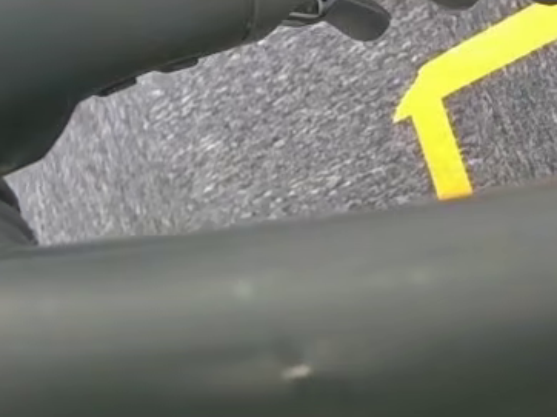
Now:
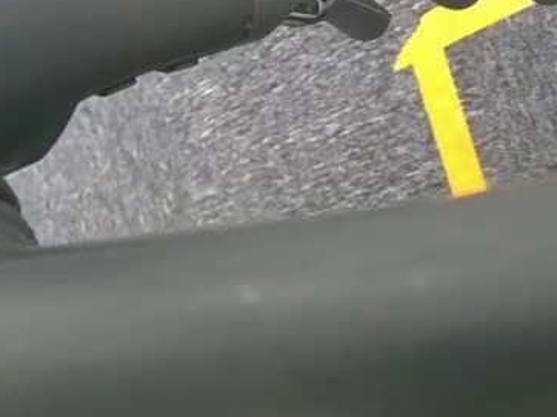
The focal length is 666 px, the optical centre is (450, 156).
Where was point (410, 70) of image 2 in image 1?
[408, 120]
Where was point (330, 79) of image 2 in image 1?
[330, 131]
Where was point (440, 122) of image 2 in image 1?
[440, 171]
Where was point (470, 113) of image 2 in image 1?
[469, 161]
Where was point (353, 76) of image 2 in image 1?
[353, 128]
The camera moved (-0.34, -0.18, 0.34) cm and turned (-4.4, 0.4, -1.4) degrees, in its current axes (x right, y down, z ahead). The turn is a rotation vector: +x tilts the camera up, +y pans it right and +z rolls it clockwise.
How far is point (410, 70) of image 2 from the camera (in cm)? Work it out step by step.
In image 1: (408, 120)
Lens distortion: small
Corrected for the turn = (408, 120) rotated by (4.4, -0.4, 1.4) degrees = (405, 67)
Disparity in x = 405 - 410 = -5 px, too small to triangulate
Estimated depth ≈ 51.4 cm
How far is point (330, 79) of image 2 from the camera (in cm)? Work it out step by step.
In image 1: (330, 131)
Lens distortion: small
Corrected for the turn = (330, 131) rotated by (4.4, -0.4, 1.4) degrees = (326, 76)
Disparity in x = 326 - 330 = -4 px, too small to triangulate
Estimated depth ≈ 54.7 cm
